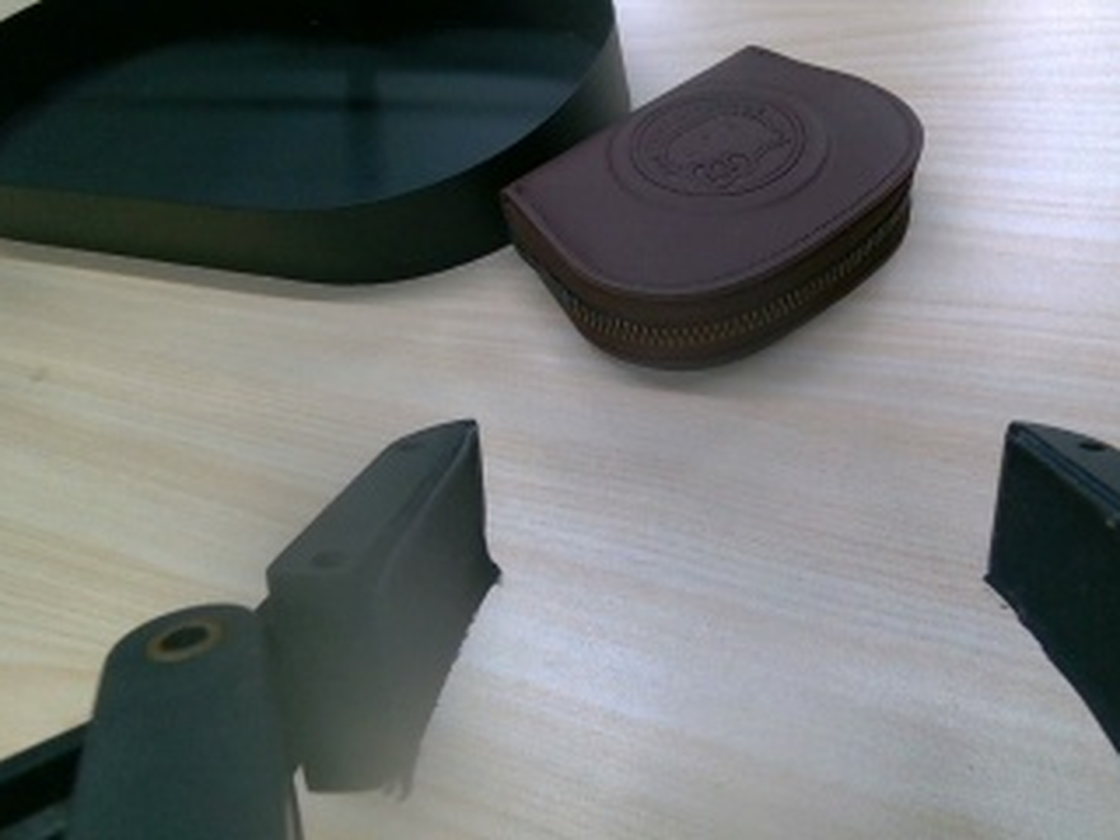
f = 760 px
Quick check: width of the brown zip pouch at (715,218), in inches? That'd be about 4.2 in.
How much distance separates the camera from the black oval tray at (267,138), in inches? That's 11.5 in.
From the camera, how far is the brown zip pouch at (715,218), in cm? Depth: 18.8 cm.
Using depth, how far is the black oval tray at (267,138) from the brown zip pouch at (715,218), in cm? Best guess: 20.6 cm.
